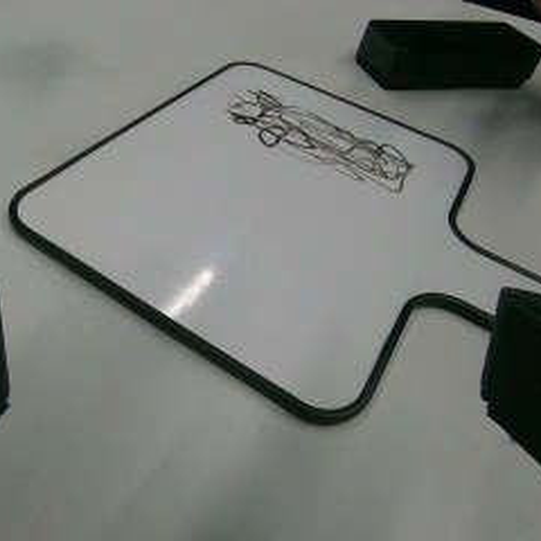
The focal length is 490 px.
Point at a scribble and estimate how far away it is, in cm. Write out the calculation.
Location: (294, 129)
Opposite edges: (231, 104), (403, 177)
Size in the image = √((403 - 231)² + (177 - 104)²) = 187 px
Real size ≈ 10.3 cm
Depth = focal length × real size / size in the image = 490 × 10.3 / 187 = 27.0 cm
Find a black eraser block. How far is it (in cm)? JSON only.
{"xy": [418, 55], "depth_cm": 31.3}
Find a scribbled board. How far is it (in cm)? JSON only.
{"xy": [249, 215], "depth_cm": 22.0}
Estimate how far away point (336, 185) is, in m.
0.24
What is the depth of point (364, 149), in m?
0.27
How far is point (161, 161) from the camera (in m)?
0.24
